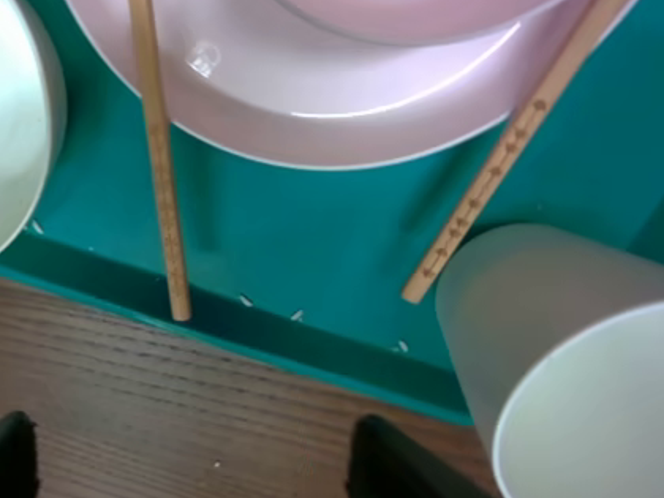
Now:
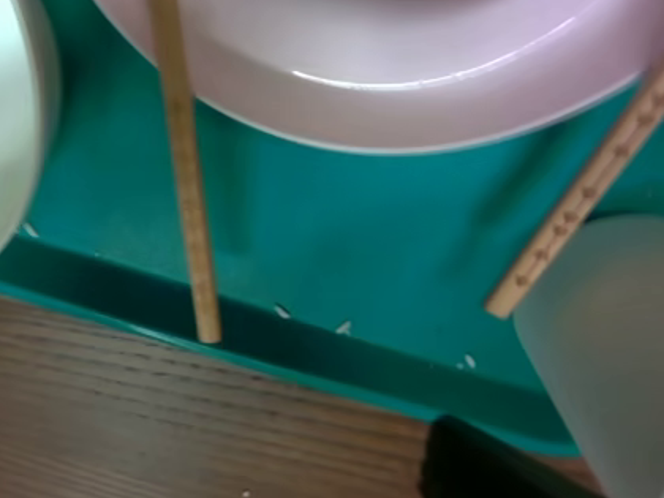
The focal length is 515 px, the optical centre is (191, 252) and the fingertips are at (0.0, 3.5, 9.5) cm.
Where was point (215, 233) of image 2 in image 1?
[188, 232]
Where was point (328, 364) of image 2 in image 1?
[282, 345]
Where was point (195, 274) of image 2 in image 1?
[169, 263]
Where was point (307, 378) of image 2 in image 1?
[265, 356]
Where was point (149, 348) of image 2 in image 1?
[135, 331]
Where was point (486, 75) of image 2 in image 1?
[404, 109]
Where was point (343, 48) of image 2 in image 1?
[291, 85]
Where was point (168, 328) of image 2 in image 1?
[150, 311]
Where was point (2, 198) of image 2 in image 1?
[15, 200]
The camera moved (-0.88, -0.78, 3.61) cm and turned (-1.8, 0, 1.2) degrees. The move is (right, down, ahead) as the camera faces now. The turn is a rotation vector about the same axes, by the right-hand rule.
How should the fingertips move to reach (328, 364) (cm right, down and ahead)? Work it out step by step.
In image 1: (282, 345)
Lens distortion: small
With the camera's turn undone = (282, 345) rotated by (1.8, 0, -1.2) degrees = (283, 326)
Shift in x = 283 - 328 = -45 px
Pixels from centre = 283 - 191 = 92 px
Depth = (focal length · move right - pixels from centre · move ahead) / shift = (515 · (-0.88) - 92 · 3.61) / (-45) = (-453.2 - 332.12) / (-45) = -785.32 / (-45) = 17.5 cm
Right of the camera = (x - centre x) · depth / focal length = (328 - 191) · 17.5 / 515 = 4.7 cm
Down from the camera = (y - centre y) · depth / focal length = (364 - 252) · 17.5 / 515 = 3.8 cm
Offset = (right, down, depth) - fingertips = (4.7, 3.8, 17.5) - (0.0, 3.5, 9.5) = (4.7, 0.3, 8.0) cm
If I closed now, would that point be between the fingertips? no
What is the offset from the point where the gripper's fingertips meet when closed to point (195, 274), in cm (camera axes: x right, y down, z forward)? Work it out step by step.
In image 1: (169, 263)
Lens distortion: small
With the camera's turn undone = (169, 263) rotated by (1.8, 0, -1.2) degrees = (169, 247)
Shift in y = 247 - 274 = -27 px
Pixels from centre = 247 - 252 = -5 px
Depth = (focal length · move down - pixels from centre · move ahead) / shift = (515 · (-0.78) - (-5) · 3.61) / (-27) = (-401.7 - (-18.05)) / (-27) = -383.65 / (-27) = 14.2 cm
Right of the camera = (x - centre x) · depth / focal length = (195 - 191) · 14.2 / 515 = 0.1 cm
Down from the camera = (y - centre y) · depth / focal length = (274 - 252) · 14.2 / 515 = 0.6 cm
Offset = (right, down, depth) - fingertips = (0.1, 0.6, 14.2) - (0.0, 3.5, 9.5) = (0.1, -2.9, 4.7) cm
If I closed now, would that point be between the fingertips? no
